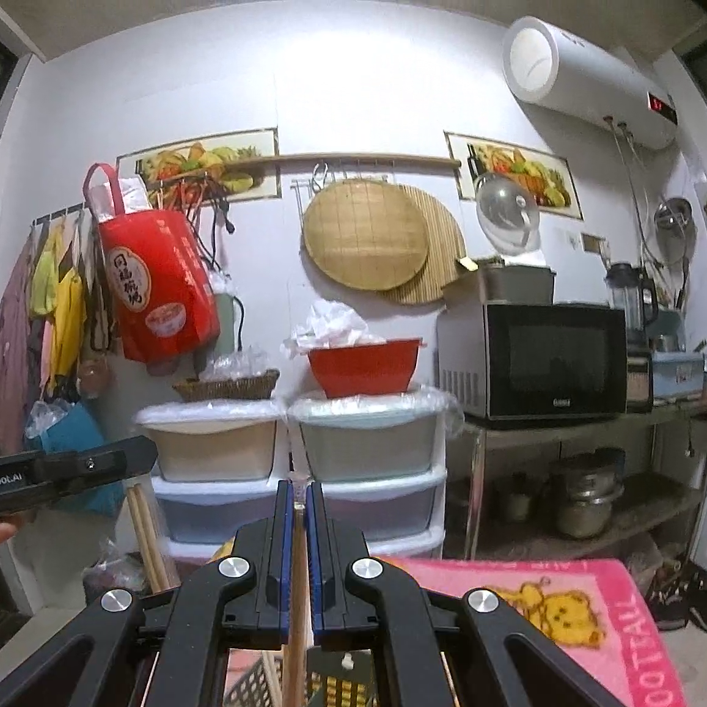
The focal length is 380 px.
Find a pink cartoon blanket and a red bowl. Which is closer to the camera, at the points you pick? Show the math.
Pink cartoon blanket: at (585, 604), depth ≈ 39.5 cm
Red bowl: at (374, 370), depth ≈ 79.7 cm
Depths: 39.5 < 79.7
Closer to the camera: pink cartoon blanket
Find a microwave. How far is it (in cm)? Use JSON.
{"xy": [514, 362], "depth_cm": 72.3}
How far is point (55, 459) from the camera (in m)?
0.14
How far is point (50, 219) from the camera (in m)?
1.06
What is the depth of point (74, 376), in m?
1.00
